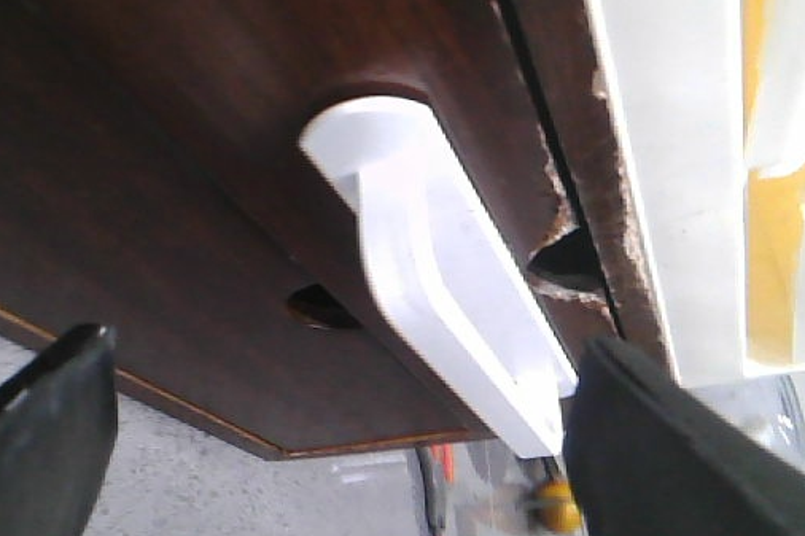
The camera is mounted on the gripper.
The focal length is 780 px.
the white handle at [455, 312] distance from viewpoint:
18.8cm
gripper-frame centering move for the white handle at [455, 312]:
Right 2.6cm / down 2.7cm
